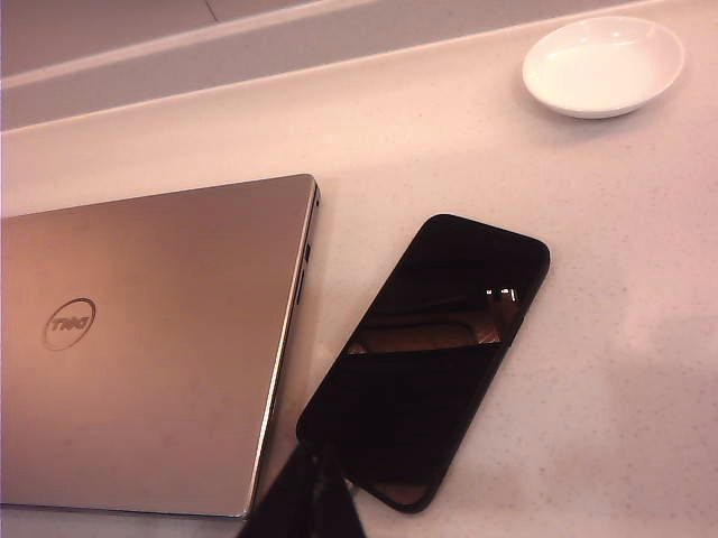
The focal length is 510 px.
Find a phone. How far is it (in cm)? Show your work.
Location: (395, 404)
Edge pixels: (353, 482), (488, 225)
Apparent size = √((488 − 353)² + (482 − 225)²) = 290 px
Actual size ≈ 16.5 cm
Depth = focal length × actual size ÷ apparent size = 510 × 16.5 ÷ 290 = 29.0 cm
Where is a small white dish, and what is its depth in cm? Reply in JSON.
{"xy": [597, 67], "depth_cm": 36.8}
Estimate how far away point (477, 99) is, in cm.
39.6
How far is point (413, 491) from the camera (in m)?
0.240
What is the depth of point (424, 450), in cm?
24.8
